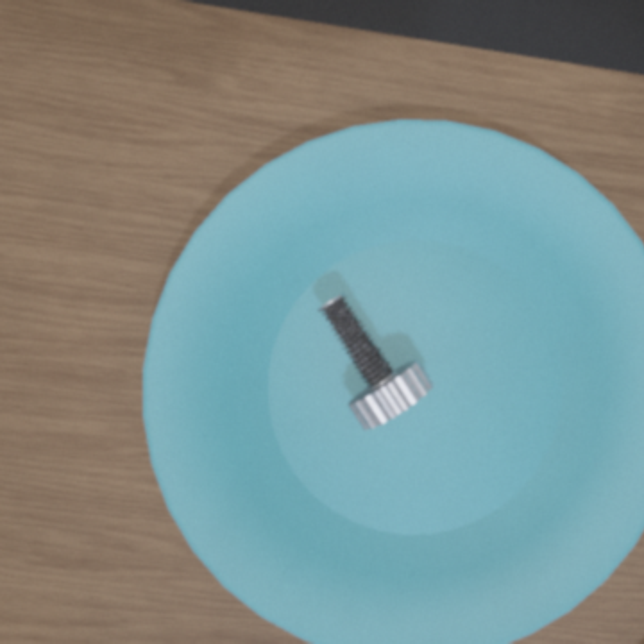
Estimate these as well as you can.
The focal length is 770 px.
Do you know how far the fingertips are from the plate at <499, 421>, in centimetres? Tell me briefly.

Something like 29.3 cm.

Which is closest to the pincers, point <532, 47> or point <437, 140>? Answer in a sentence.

Point <437, 140> is closer.

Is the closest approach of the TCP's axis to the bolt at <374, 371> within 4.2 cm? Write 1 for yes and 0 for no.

0

